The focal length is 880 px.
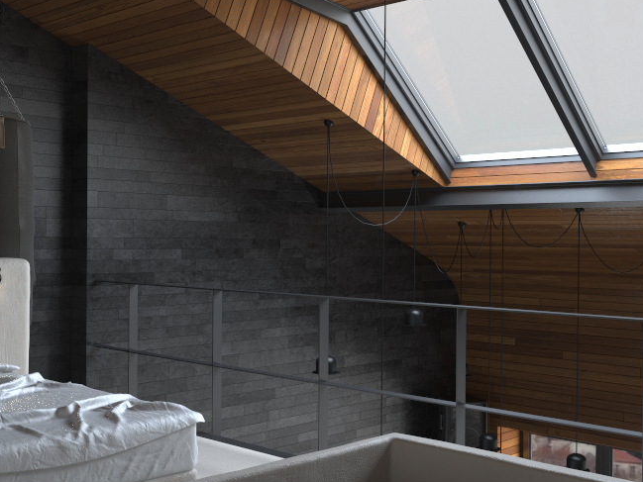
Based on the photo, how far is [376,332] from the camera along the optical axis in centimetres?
872

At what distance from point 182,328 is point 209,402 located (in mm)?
686

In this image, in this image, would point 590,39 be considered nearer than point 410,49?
Yes

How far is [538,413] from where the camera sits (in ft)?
29.7

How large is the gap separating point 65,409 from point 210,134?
454 cm

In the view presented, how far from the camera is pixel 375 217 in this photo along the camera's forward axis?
8.47 m

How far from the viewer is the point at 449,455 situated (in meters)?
2.69

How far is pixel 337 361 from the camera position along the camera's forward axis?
832cm

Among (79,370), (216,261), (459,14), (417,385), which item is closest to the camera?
(459,14)

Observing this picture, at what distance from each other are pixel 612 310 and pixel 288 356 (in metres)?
3.20

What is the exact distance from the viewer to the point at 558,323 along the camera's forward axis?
889cm

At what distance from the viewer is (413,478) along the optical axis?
2.79 m

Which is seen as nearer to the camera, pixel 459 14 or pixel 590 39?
pixel 590 39

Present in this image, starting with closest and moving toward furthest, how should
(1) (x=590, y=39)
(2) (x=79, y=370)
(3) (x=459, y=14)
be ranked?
(1) (x=590, y=39) → (3) (x=459, y=14) → (2) (x=79, y=370)

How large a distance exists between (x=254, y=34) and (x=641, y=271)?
14.0 feet

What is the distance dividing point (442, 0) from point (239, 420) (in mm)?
3808

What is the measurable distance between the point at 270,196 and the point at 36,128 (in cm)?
213

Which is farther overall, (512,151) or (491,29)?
(512,151)

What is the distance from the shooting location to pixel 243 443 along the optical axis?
17.1ft

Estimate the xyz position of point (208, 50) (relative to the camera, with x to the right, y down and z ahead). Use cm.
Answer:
(-76, -129, 599)

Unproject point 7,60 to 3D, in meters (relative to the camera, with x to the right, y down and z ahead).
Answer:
(-2.18, -1.25, 6.19)

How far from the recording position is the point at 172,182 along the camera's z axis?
6954 mm

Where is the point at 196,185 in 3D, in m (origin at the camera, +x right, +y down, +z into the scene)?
(-1.00, -0.45, 7.12)
